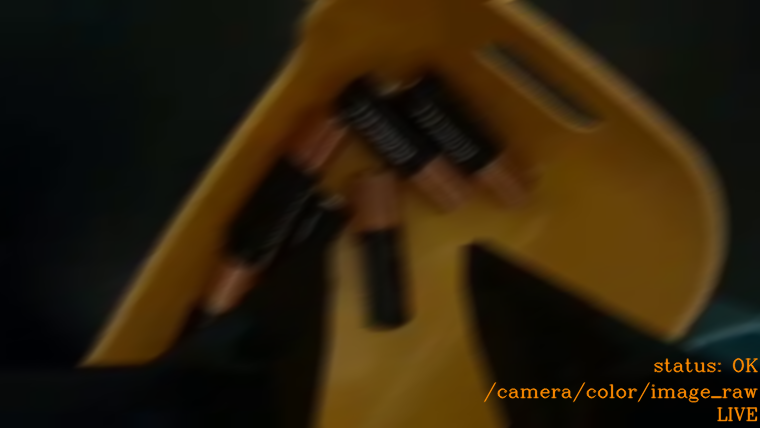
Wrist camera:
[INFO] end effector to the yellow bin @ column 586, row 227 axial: 3.2 cm
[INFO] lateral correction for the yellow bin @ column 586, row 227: right
